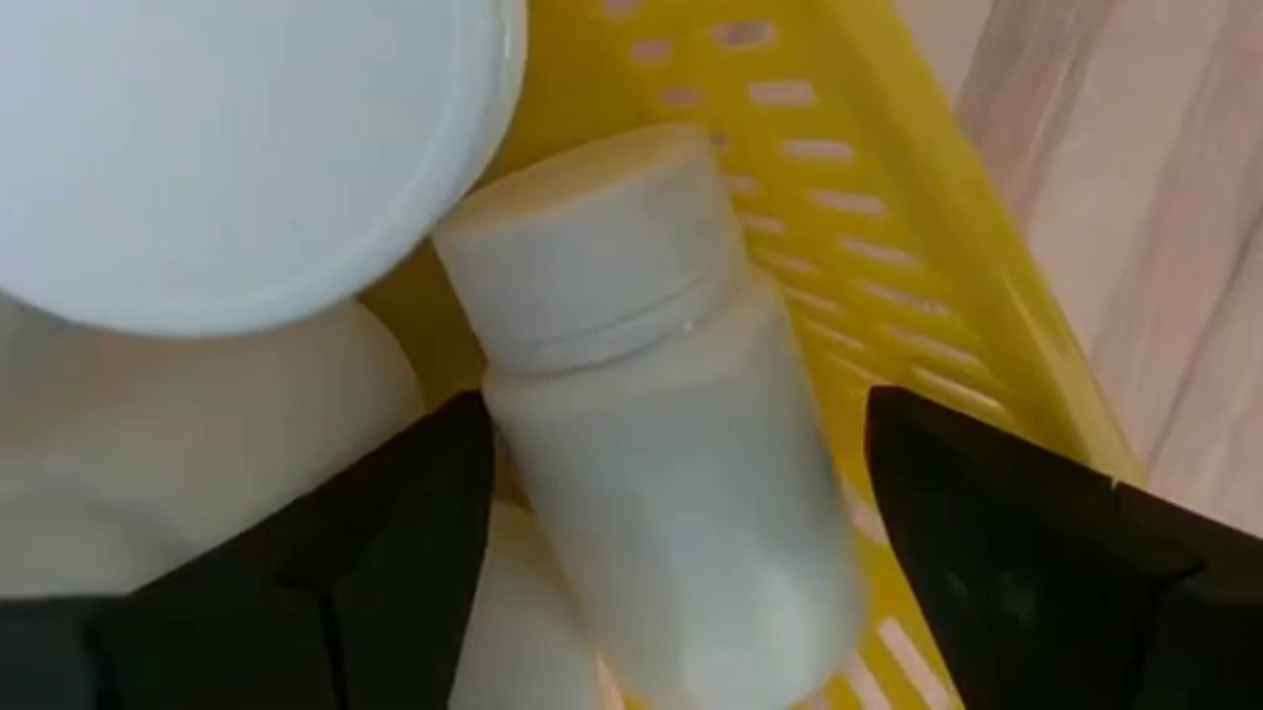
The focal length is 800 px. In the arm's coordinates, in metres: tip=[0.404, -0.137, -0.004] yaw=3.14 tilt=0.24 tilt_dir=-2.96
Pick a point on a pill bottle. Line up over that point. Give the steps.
Pill bottle: pixel (654, 467)
Where the gripper would land: (673, 412)
Offset right in the image: about -0.010 m
Offset up in the image: about 0.006 m (measured in the arm's xy plane; from this camera angle, the point appears below the landing spot)
Image right, in the arm's axes = (cos(yaw), sin(yaw)) = (cos(3.14), sin(3.14)) = (-1.000, 0.002)
Image up, in the arm's axes = (-sin(yaw), cos(yaw)) = (-0.002, -1.000)
Move = offset right * image right + offset up * image up = -0.010 * (-1.000, 0.002) + 0.006 * (-0.002, -1.000) = (0.010, -0.006) m
Goal = tip + move = (0.404, -0.137) + (0.010, -0.006) = (0.414, -0.143) m
Distance to move = sqrt(0.010^2 + (-0.006)^2) = 0.012 m
Lined up to begin with (within 0.02 m)? 0.012 < 0.02, so yes
